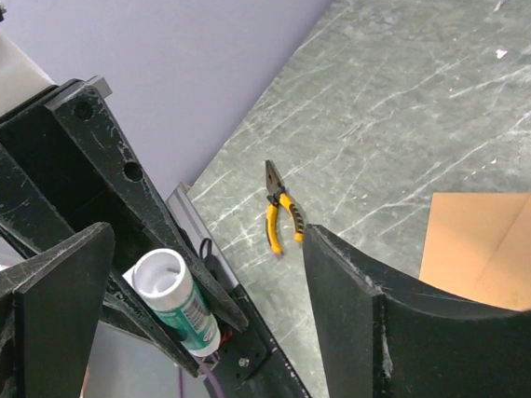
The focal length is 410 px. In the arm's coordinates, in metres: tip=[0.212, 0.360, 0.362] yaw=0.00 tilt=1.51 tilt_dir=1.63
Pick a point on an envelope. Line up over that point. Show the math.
Envelope: at (489, 234)
Spot straight below the gripper: (494, 366)
Error right in the image ≈ 0.037 m
Error up in the image ≈ 0.114 m
Image right, in the arm's axes = (cos(yaw), sin(yaw)) = (cos(0.00), sin(0.00)) = (1.000, 0.000)
Image up, in the arm's axes = (-sin(yaw), cos(yaw)) = (0.000, 1.000)
Move = error right * image right + error up * image up = 0.037 * (1.000, 0.000) + 0.114 * (0.000, 1.000) = (0.037, 0.114) m
Target = tip + move = (0.212, 0.360) + (0.037, 0.114) = (0.249, 0.474) m
Length of the move = sqrt(0.037^2 + 0.114^2) = 0.120 m
Already lined up (within 0.02 m)? 0.120 >= 0.02, so no
